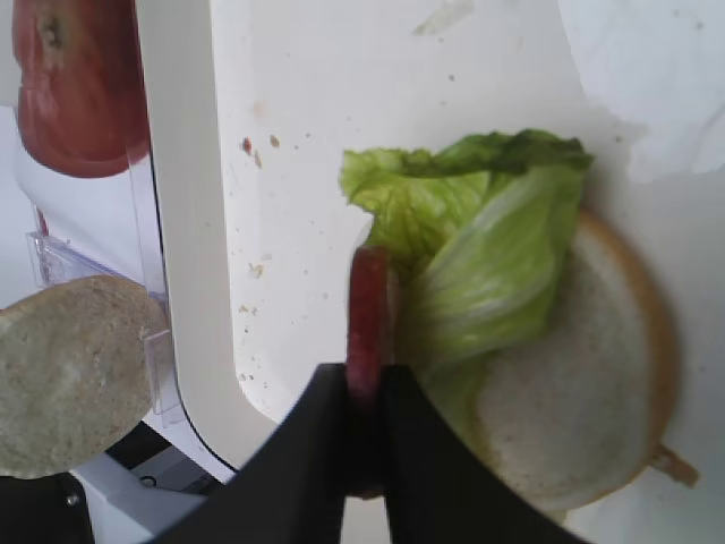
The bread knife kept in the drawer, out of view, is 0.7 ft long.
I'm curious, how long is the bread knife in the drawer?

The bread knife in the drawer is 0.7 ft long.

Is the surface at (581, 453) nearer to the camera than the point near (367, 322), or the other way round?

point near (367, 322)

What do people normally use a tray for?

Holding or carrying things

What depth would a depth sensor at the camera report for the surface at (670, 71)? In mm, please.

115

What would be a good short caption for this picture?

Robot gripper assembling a sandwich

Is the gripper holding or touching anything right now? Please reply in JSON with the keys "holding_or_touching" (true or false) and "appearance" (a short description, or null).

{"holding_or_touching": true, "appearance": "thin red piece seen edge-on"}

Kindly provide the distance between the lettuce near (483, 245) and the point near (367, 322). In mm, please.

28

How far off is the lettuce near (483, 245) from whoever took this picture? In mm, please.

110

